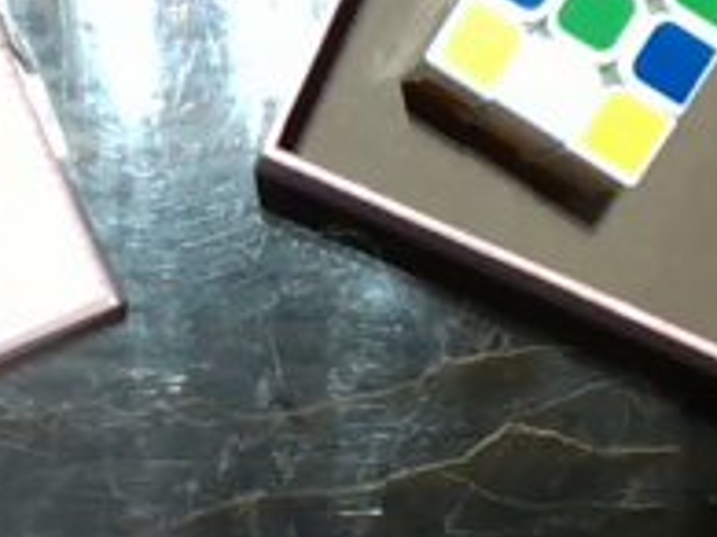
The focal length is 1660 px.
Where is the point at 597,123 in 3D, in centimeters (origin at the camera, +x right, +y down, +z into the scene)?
(5.2, -3.2, 37.2)

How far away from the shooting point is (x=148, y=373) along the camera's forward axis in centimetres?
42.1

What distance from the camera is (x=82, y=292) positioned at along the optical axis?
388 millimetres

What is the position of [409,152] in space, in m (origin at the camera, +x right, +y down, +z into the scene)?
(0.013, -0.029, 0.424)

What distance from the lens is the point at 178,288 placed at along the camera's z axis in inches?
16.59

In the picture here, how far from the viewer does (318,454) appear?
0.424 m

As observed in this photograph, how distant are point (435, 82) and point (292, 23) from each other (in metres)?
0.055

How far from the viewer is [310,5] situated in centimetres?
42.4

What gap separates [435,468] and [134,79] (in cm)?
12.5

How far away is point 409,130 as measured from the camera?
0.424 meters

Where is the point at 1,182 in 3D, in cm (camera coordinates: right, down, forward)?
(-8.4, -2.0, 38.6)

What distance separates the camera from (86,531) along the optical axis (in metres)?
0.419

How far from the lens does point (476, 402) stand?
427 millimetres

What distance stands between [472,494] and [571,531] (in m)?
0.027

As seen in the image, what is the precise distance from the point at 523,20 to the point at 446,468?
120mm

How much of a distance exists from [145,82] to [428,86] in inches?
2.90

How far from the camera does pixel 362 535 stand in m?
0.425

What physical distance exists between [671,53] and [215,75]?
0.115m
